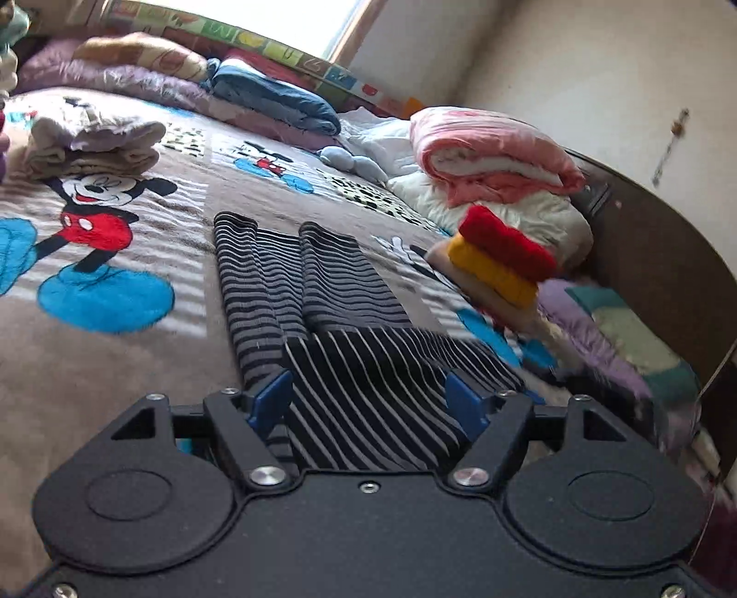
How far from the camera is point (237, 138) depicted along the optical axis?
2.783ft

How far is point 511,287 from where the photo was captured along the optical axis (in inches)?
22.28

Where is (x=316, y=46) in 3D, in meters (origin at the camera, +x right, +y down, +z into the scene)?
(-0.283, -1.311, 1.437)

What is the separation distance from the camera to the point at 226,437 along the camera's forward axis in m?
0.072

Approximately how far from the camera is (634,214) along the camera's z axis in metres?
0.936

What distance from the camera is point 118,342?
173 millimetres

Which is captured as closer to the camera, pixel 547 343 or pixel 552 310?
pixel 547 343

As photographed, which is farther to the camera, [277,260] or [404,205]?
[404,205]

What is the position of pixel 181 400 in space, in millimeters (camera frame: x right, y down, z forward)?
(-110, 61, 170)

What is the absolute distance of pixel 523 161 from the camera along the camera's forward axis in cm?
96.7

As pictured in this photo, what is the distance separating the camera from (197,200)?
398mm

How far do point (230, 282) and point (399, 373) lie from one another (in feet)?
0.520

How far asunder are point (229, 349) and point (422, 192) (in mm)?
968

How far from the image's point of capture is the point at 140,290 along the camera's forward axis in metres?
0.220

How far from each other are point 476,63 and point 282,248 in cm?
207.3

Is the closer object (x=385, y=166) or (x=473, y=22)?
(x=385, y=166)

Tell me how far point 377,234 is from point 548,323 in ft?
1.550
